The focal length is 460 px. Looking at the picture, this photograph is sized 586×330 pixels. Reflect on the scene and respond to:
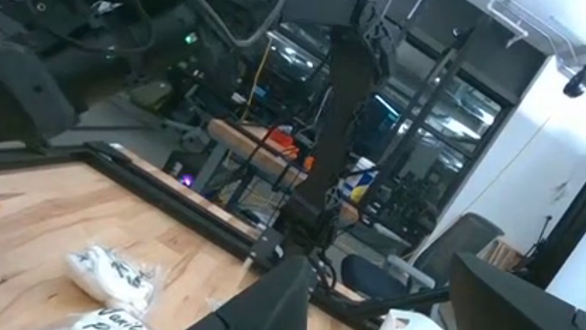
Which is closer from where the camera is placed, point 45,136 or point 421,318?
point 45,136

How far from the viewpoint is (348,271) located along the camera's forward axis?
231.9 centimetres

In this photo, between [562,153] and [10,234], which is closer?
[10,234]

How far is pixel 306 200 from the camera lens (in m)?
0.720

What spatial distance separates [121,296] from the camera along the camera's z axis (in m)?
0.437

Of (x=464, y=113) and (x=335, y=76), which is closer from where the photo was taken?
(x=335, y=76)

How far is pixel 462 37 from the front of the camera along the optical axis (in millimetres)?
4263

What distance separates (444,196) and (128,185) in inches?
156.97

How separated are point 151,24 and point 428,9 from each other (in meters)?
4.487

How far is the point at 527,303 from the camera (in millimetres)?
71

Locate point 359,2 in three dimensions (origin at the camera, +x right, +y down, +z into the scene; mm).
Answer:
(78, -185, 525)

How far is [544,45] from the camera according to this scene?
13.722 feet

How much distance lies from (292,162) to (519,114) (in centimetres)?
312.5

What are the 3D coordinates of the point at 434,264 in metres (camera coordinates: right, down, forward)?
(0.754, 0.528, 2.334)

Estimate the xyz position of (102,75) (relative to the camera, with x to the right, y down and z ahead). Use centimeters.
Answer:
(-13.5, -6.3, 34.7)

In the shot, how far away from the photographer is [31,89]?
11.37 inches

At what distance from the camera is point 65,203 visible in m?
0.602

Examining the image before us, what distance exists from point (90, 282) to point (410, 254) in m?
2.177

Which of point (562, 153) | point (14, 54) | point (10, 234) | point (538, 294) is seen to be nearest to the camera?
point (538, 294)

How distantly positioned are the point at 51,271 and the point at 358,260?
7.200ft

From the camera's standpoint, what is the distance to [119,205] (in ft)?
2.255

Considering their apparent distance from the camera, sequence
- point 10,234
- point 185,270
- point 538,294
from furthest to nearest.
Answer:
1. point 185,270
2. point 10,234
3. point 538,294

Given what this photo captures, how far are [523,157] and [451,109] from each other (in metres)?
0.844
